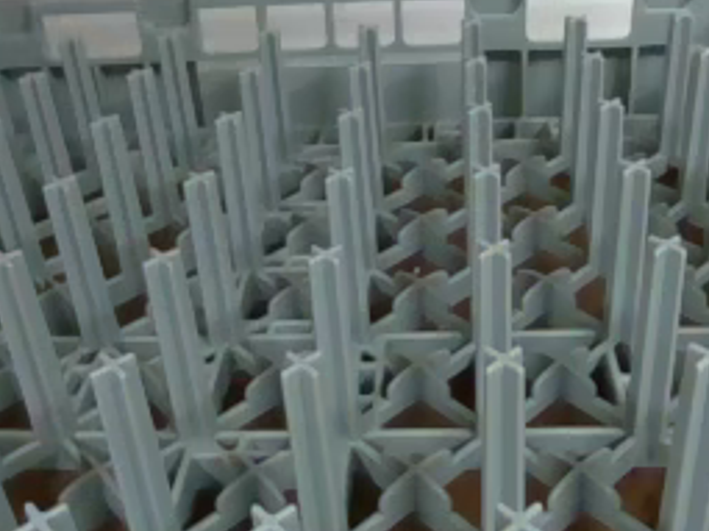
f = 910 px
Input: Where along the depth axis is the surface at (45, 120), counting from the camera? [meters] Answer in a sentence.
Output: The estimated depth of the surface at (45, 120) from the camera is 0.521 m.
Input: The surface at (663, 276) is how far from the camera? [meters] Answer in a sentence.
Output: In camera coordinates, the surface at (663, 276) has a depth of 0.290 m.
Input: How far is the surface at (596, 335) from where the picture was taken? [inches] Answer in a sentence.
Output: From the viewpoint of this photo, the surface at (596, 335) is 14.4 in away.
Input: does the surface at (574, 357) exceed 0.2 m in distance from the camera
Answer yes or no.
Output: yes
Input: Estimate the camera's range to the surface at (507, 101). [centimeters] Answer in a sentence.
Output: The z-distance from the camera to the surface at (507, 101) is 52.1 cm.
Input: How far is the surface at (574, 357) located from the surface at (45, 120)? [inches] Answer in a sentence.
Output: Measured in 3D, the distance from the surface at (574, 357) to the surface at (45, 120) is 13.2 in.
